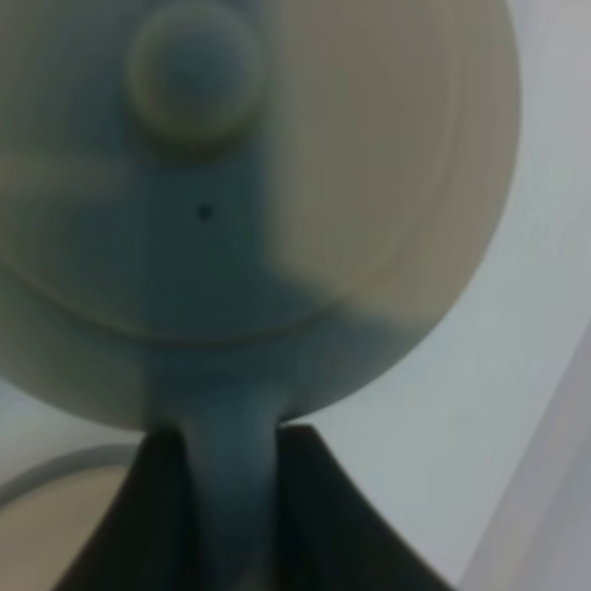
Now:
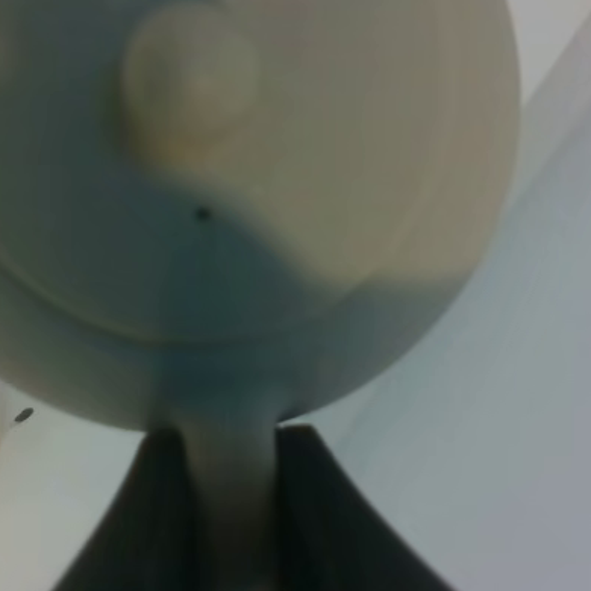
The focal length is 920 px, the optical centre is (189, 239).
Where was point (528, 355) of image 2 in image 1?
out of view
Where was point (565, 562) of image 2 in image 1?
out of view
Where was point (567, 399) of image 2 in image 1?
out of view
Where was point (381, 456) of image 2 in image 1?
out of view
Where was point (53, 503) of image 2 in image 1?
hidden
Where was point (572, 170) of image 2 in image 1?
out of view
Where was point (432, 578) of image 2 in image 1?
on the gripper
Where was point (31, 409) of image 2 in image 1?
hidden
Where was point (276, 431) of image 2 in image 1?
on the gripper
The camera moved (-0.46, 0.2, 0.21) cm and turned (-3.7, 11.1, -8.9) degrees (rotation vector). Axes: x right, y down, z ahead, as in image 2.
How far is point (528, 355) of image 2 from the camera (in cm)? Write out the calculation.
Match in image 1: out of view, so can't triangulate
Depth by eye ≈ 43.9 cm
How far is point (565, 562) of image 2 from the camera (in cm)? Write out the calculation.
Match in image 1: out of view, so can't triangulate
Depth by eye ≈ 42.0 cm
